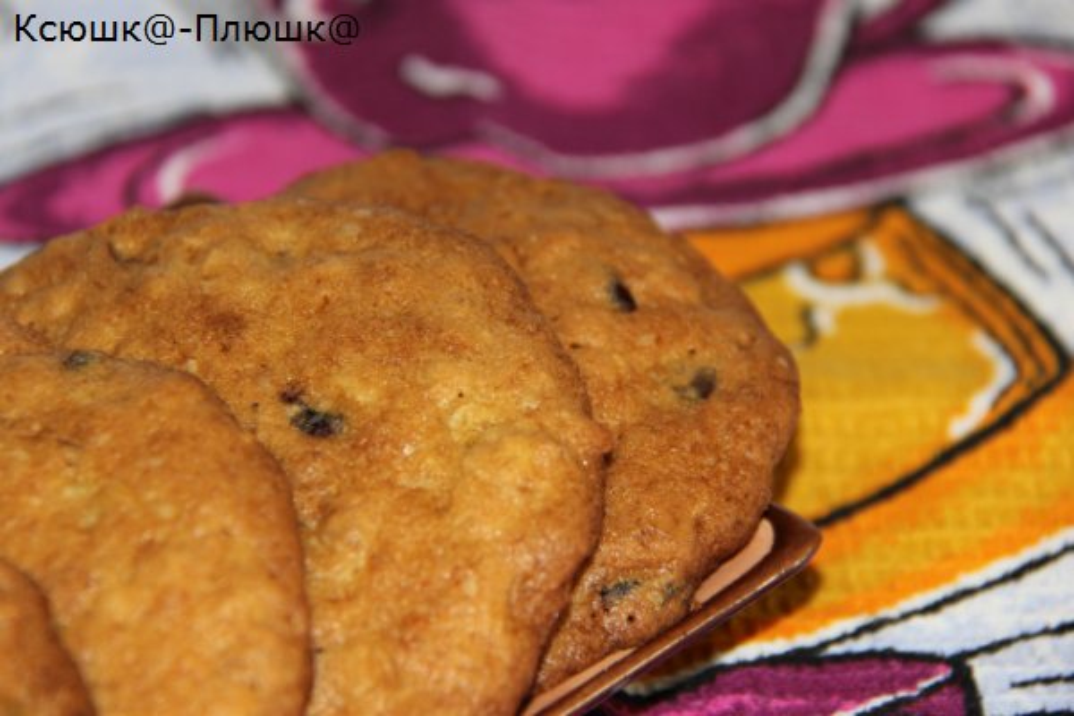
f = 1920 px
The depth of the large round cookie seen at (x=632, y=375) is 0.27 meters.
